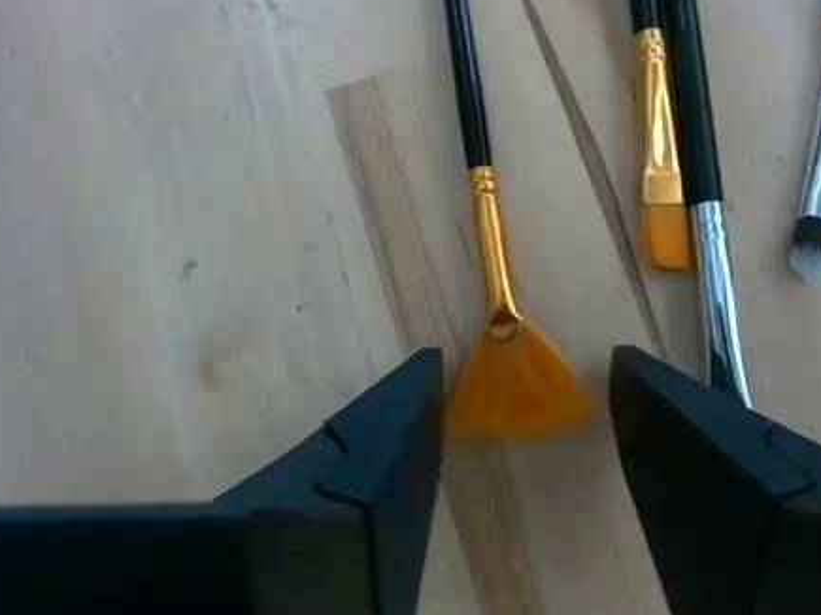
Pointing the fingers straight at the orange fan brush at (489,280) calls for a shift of 0.009 m to the left and 0.016 m up.
